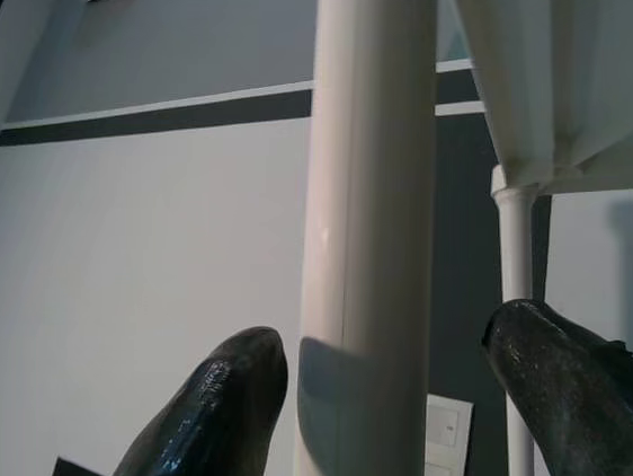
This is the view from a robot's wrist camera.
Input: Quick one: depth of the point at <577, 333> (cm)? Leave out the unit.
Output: 7.3
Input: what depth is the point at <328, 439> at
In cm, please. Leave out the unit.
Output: 8.7
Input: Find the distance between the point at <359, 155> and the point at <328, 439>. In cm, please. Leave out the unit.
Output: 5.6
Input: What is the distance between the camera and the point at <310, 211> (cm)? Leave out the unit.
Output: 9.9
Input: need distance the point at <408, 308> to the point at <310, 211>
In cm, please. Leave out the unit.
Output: 2.9
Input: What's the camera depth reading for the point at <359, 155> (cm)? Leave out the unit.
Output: 9.4
